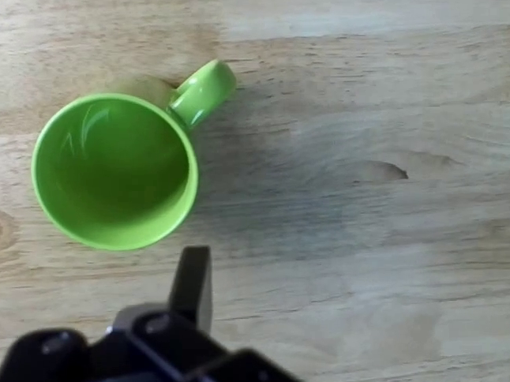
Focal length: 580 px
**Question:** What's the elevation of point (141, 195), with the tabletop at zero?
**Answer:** 18mm.

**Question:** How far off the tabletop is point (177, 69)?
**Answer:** 0mm.

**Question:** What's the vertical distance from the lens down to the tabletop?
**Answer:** 390mm.

